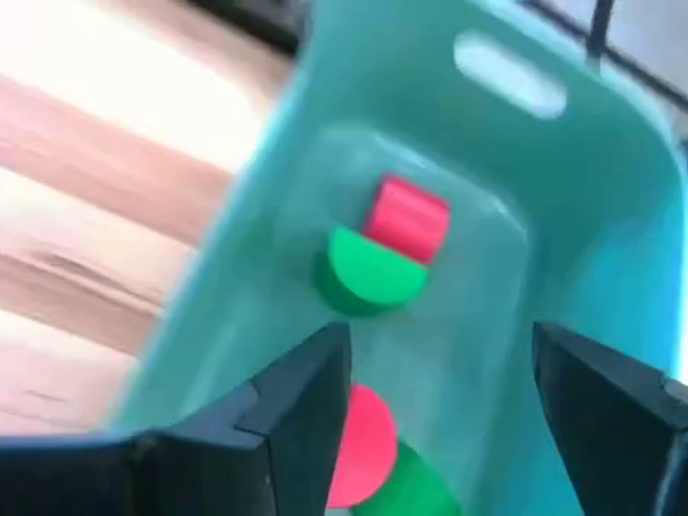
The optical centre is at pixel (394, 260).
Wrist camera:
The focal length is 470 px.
Locate the green half-round relative to the gripper fingertips. Express the answer as x, y, z in mm on the camera axes x right, y up, z backward. -> (-22, 13, -66)
